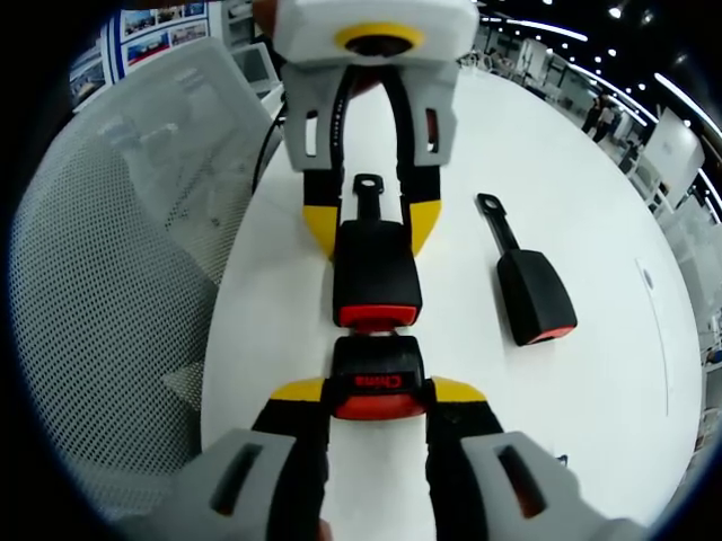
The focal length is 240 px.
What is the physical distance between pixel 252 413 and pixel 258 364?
3.2cm

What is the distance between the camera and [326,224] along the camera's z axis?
0.146 metres

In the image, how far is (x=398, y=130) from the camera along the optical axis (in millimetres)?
120

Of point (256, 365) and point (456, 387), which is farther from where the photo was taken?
point (256, 365)

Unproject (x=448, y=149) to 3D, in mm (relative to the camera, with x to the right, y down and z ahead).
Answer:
(46, -73, 119)

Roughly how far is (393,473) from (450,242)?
0.173 m

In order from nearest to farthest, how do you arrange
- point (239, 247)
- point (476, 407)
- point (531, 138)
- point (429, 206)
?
point (476, 407) → point (429, 206) → point (239, 247) → point (531, 138)

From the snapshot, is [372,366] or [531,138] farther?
[531,138]

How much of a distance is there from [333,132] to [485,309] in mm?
153

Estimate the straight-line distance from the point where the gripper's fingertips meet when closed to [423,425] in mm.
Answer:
39

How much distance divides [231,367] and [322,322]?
0.069 meters

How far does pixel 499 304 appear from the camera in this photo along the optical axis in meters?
0.160

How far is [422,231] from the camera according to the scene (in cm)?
15.2

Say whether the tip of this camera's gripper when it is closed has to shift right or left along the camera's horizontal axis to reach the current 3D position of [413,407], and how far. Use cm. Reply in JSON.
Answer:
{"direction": "right", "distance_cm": 1.9}

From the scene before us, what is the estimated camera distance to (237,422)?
0.111 metres

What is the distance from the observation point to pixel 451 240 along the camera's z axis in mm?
188

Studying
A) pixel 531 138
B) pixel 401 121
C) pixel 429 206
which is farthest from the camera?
pixel 531 138

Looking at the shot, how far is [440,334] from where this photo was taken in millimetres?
148

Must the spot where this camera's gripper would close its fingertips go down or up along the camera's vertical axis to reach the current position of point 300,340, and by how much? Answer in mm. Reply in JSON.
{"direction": "up", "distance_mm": 21}

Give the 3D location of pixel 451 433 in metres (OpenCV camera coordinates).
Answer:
(0.027, 0.052, 0.063)

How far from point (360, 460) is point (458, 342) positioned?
9.7 centimetres

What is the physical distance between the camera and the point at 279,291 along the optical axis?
0.157 metres

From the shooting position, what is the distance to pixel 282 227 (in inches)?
7.34

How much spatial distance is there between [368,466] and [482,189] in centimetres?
26.8

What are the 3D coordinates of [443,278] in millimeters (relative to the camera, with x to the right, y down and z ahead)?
(55, 2, 169)

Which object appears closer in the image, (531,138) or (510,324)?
(510,324)

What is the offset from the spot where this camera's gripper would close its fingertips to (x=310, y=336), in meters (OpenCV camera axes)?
(-0.040, -0.024, 0.018)
